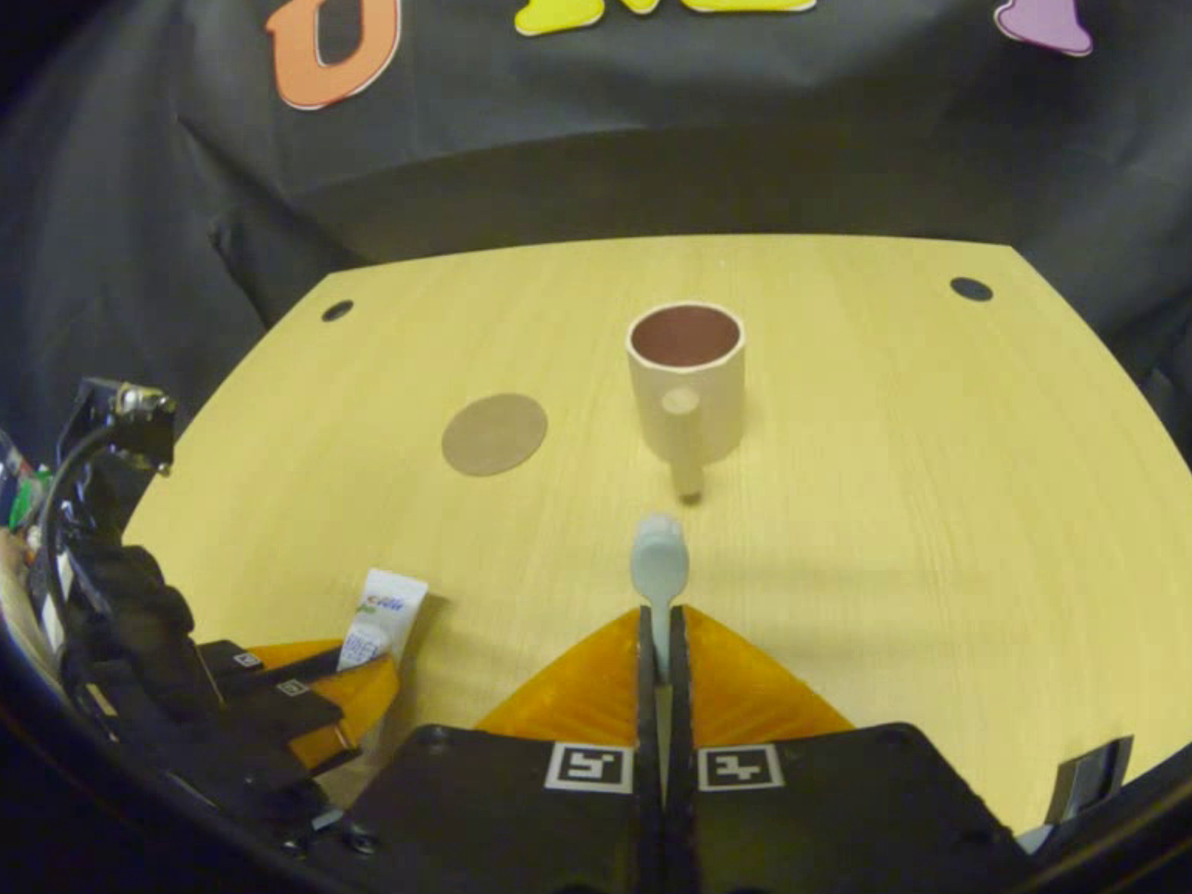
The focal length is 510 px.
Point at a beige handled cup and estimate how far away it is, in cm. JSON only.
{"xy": [689, 335], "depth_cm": 36.4}
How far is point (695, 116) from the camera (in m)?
0.483
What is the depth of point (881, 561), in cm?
29.1
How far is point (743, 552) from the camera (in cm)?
31.0
